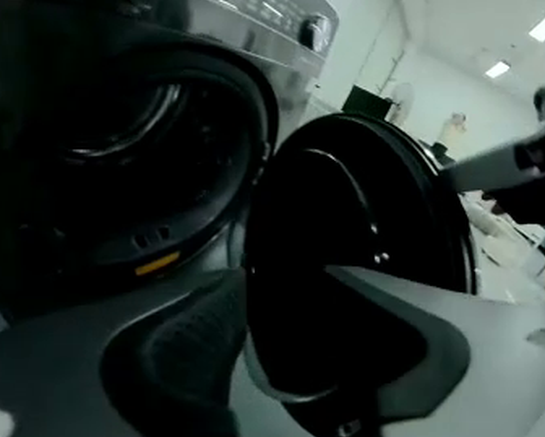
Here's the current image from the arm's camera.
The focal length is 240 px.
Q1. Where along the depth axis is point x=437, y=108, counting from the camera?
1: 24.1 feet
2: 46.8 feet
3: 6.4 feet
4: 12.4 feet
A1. 4

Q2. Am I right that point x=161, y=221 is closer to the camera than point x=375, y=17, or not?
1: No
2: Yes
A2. 2

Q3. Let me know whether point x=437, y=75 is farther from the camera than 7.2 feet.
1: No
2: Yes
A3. 2

